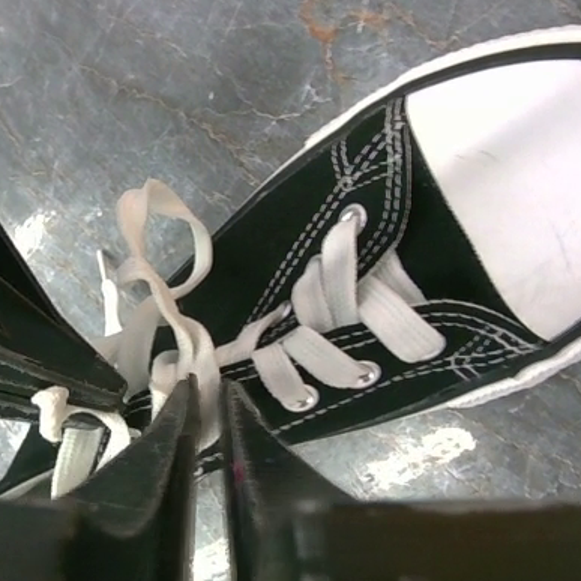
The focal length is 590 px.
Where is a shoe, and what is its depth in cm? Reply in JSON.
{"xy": [475, 228], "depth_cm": 13.4}
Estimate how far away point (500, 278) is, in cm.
13.2
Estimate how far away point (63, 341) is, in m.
0.159
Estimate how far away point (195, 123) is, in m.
0.222
